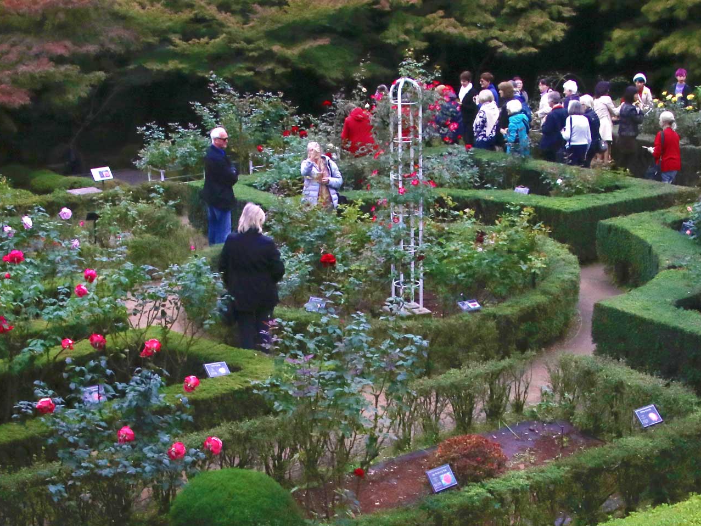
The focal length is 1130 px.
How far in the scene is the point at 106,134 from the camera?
22.7m

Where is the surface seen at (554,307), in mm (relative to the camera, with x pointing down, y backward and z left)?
(329, -8318, -1499)

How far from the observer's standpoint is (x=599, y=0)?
24530 millimetres

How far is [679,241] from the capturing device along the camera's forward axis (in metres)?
9.37

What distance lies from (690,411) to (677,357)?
131 centimetres

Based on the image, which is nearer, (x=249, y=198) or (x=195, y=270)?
(x=195, y=270)

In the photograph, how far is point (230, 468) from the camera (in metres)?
4.92

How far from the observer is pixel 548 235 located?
11014 millimetres

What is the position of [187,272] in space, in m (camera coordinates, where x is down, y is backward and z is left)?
(0.06, -7.18, 1.03)

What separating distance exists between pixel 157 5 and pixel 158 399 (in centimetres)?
1573

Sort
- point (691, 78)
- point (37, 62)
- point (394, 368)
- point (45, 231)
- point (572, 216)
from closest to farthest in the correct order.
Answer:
point (394, 368), point (45, 231), point (572, 216), point (37, 62), point (691, 78)

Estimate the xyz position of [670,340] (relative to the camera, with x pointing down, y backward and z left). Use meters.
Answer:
(0.49, -7.08, -2.01)

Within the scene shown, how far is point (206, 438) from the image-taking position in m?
5.39

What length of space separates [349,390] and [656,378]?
191 cm

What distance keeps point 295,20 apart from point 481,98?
6.92m

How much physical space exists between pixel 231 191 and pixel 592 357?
4728 millimetres

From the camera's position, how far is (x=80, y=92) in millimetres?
17516

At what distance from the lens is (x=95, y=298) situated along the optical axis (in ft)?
22.3

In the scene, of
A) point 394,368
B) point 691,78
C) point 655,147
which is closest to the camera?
point 394,368

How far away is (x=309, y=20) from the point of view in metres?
20.2

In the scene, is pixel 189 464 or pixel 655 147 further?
pixel 655 147

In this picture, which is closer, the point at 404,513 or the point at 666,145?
the point at 404,513

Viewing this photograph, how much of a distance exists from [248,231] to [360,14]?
49.6 ft
